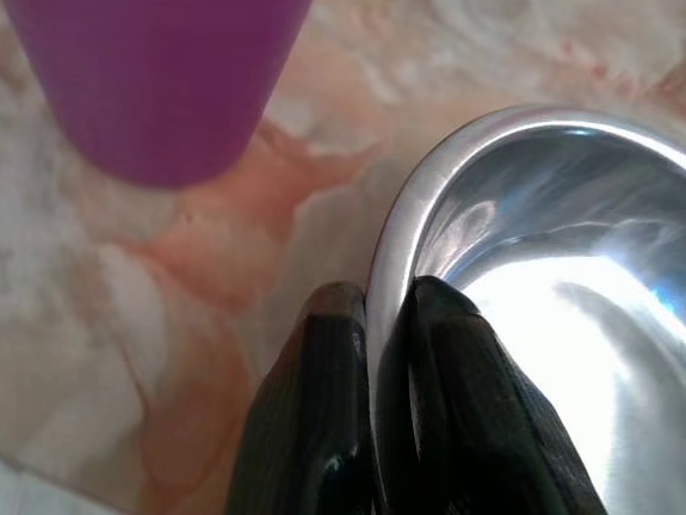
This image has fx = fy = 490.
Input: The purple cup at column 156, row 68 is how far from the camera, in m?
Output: ~0.094 m.
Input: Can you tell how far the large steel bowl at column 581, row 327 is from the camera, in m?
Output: ~0.157 m.
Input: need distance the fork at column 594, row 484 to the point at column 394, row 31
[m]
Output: Not in this picture.
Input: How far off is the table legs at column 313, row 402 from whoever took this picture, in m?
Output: Not visible.
